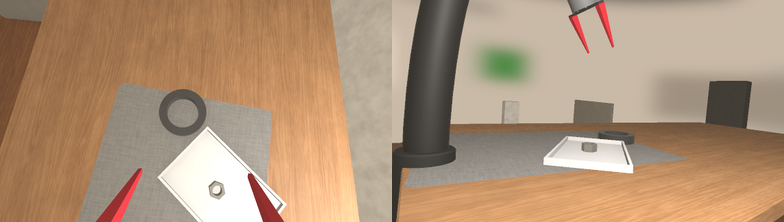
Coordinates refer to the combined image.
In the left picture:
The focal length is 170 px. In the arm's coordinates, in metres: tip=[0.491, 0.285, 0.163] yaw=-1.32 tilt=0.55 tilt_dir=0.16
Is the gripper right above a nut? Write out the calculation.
Nut: pixel (220, 194)
Spot straight below the gripper: (189, 159)
Gap right in the picture: about 0.070 m
Gap up in the picture: about -0.072 m
Picture right, in the arm's axes = (cos(yaw), sin(yaw)) = (cos(-1.32), sin(-1.32)) = (0.248, -0.969)
Picture up, in the arm's axes = (-sin(yaw), cos(yaw)) = (0.969, 0.248)
Move = gap right * picture right + gap up * picture up = 0.070 * (0.248, -0.969) + (-0.072) * (0.969, 0.248) = (-0.052, -0.086) m
New position = tip + move = (0.491, 0.285) + (-0.052, -0.086) = (0.439, 0.199) m
Length of the move = sqrt((-0.052)^2 + (-0.086)^2) = 0.100 m
Lined up (within 0.02 m)? 0.100 >= 0.02, so no
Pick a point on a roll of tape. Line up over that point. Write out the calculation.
Roll of tape: pixel (175, 98)
Spot straight below the gripper: (189, 159)
Gap right in the picture: about -0.041 m
Gap up in the picture: about 0.141 m
Picture right, in the arm's axes = (cos(yaw), sin(yaw)) = (cos(-1.32), sin(-1.32)) = (0.248, -0.969)
Picture up, in the arm's axes = (-sin(yaw), cos(yaw)) = (0.969, 0.248)
Move = gap right * picture right + gap up * picture up = -0.041 * (0.248, -0.969) + 0.141 * (0.969, 0.248) = (0.126, 0.075) m
New position = tip + move = (0.491, 0.285) + (0.126, 0.075) = (0.617, 0.360) m
Length of the move = sqrt(0.126^2 + 0.075^2) = 0.147 m
Already lined up (within 0.02 m)? 0.147 >= 0.02, so no
